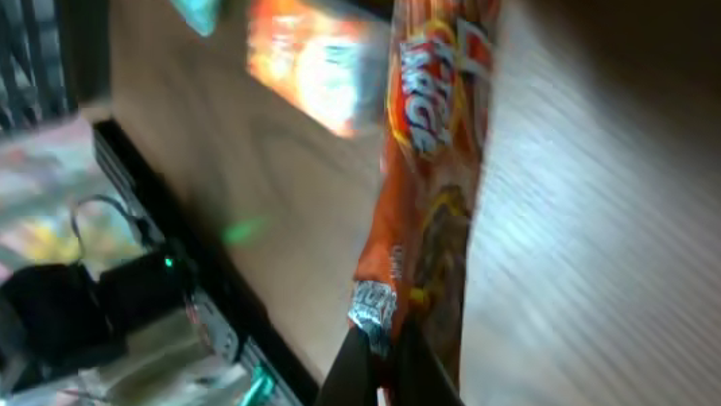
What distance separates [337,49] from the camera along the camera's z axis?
0.611 feet

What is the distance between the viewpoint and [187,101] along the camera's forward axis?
1.167 ft

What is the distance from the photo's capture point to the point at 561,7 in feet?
0.470

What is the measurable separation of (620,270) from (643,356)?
36 mm

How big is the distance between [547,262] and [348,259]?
0.423 feet

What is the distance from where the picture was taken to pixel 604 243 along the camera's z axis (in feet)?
0.523

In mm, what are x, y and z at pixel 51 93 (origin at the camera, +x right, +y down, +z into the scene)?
(-294, -104, 422)

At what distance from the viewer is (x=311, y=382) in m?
0.365

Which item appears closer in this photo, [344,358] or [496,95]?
[344,358]

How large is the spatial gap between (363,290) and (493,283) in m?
0.128

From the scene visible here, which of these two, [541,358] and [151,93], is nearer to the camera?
[541,358]

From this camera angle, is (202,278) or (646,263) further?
(202,278)

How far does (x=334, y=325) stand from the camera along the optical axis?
31.2cm

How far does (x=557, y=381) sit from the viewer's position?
0.195 m

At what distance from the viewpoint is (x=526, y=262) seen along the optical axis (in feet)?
0.609

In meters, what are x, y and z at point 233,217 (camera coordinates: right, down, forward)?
(-0.104, 0.012, 0.366)

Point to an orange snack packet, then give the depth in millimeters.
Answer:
(434,134), 99 millimeters
